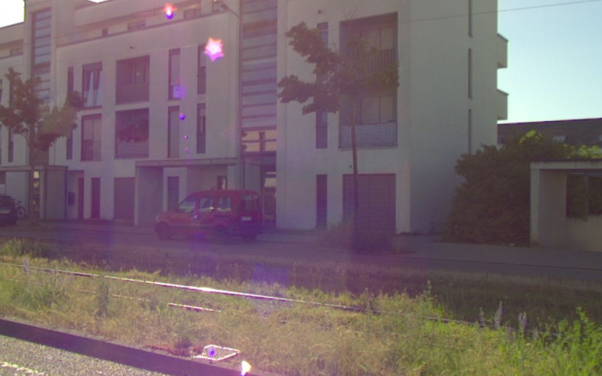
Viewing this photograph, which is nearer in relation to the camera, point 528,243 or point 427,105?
point 528,243

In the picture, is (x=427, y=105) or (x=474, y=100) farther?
(x=474, y=100)

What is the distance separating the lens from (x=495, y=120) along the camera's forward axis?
120 ft

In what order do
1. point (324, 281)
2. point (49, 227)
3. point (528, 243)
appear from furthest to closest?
1. point (49, 227)
2. point (528, 243)
3. point (324, 281)

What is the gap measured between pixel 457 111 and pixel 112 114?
1724cm

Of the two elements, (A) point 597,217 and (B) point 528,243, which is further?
(A) point 597,217

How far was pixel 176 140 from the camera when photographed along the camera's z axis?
32.6 meters

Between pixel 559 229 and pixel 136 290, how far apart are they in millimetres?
16931

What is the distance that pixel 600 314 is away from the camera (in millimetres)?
9306

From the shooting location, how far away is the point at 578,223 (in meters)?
25.2

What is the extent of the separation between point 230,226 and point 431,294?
11144 millimetres

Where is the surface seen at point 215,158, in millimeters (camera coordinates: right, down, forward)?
(-4005, -1324, 31167)

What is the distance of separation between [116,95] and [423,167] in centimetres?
1668

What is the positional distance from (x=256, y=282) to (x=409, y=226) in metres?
15.6

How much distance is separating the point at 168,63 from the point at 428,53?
41.1 ft

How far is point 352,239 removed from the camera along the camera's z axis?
64.2 ft

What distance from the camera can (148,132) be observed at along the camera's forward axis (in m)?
33.2

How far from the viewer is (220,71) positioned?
31105 mm

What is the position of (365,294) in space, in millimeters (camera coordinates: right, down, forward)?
(936, 1569, 10433)

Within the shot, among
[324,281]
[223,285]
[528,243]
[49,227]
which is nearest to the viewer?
[223,285]

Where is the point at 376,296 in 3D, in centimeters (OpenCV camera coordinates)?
(106, 154, 1005)

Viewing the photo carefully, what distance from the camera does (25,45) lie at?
126ft

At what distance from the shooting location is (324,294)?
32.6 feet
